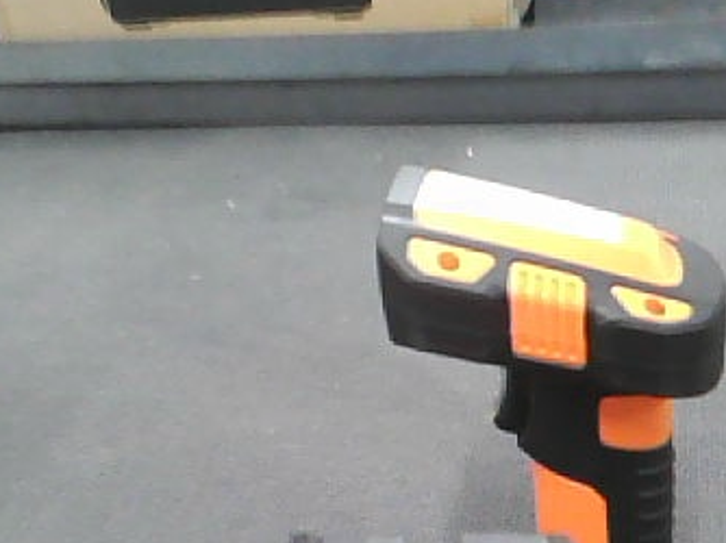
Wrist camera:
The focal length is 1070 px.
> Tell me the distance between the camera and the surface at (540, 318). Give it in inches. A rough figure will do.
About 11 inches
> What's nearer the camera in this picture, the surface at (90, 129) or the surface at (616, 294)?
The surface at (616, 294)
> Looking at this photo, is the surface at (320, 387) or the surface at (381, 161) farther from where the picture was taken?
The surface at (381, 161)
